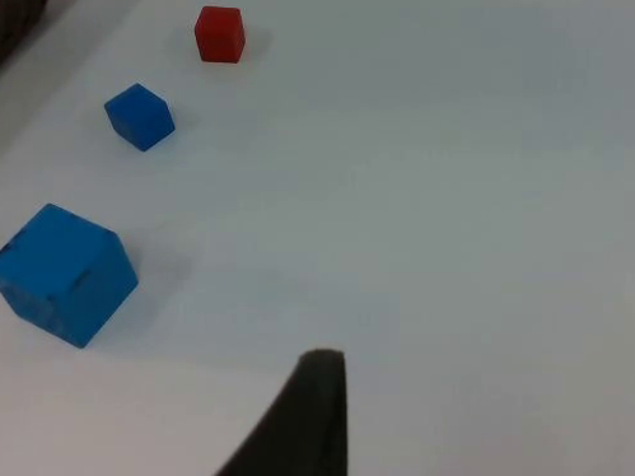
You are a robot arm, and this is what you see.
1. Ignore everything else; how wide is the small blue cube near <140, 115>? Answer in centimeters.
4.0
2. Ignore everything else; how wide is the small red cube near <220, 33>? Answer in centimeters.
3.7
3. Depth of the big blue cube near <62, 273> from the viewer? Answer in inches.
16.1
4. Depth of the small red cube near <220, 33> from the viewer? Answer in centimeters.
57.0
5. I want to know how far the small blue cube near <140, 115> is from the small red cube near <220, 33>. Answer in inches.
3.7
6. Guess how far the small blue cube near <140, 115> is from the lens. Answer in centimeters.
51.7
